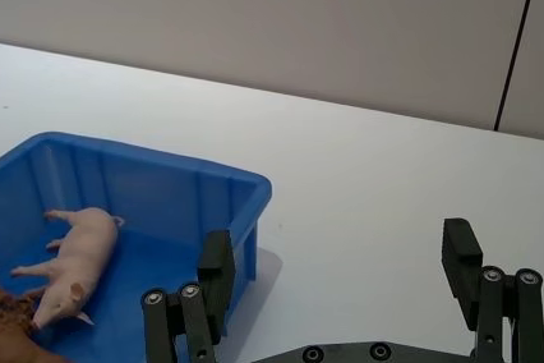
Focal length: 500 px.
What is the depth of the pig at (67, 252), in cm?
32.2
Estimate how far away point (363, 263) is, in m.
0.364
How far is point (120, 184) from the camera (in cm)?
35.3
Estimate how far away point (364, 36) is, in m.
0.542
